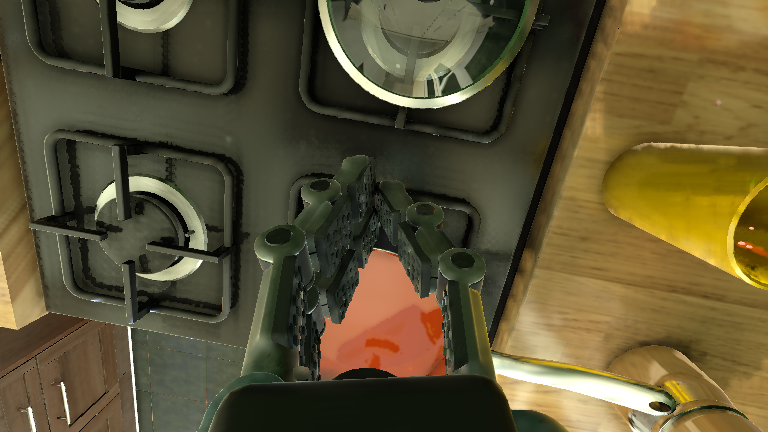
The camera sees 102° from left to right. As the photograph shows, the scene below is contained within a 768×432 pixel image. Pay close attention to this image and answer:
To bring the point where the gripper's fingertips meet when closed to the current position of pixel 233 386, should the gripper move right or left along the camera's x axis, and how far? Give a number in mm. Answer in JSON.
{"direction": "left", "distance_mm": 24}

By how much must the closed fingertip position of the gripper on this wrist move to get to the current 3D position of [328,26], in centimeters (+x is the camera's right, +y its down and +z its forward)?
(-4.3, -15.4, 11.8)

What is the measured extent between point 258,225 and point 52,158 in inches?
9.31

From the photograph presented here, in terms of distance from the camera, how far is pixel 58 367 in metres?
1.143

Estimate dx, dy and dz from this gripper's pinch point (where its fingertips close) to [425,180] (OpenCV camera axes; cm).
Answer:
(5.0, -3.5, 20.5)

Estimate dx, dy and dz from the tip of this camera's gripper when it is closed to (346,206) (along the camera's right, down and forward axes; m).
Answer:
(-0.009, 0.002, -0.036)

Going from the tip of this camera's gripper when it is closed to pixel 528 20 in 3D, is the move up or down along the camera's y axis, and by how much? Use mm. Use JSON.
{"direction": "up", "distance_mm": 153}

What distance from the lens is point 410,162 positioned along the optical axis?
346mm

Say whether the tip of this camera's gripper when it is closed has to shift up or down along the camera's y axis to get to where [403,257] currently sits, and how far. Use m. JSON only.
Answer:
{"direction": "down", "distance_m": 0.021}

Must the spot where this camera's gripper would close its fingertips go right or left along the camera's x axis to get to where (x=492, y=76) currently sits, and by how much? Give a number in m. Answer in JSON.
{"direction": "right", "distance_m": 0.096}

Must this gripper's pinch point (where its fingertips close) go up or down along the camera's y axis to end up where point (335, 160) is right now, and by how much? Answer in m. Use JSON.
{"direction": "up", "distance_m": 0.057}

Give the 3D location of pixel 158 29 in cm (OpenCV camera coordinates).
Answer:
(-23.0, -19.0, 32.1)

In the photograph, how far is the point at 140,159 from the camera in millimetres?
364

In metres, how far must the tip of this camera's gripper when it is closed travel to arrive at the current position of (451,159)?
0.219

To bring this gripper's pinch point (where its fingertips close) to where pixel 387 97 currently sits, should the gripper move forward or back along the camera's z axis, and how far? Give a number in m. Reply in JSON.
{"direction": "forward", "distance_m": 0.131}

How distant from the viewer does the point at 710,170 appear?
214 mm

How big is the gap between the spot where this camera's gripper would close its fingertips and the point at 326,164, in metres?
0.222

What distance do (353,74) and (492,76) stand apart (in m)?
0.119

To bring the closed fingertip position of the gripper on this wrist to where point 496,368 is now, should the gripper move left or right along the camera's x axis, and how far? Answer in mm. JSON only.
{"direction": "right", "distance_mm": 98}
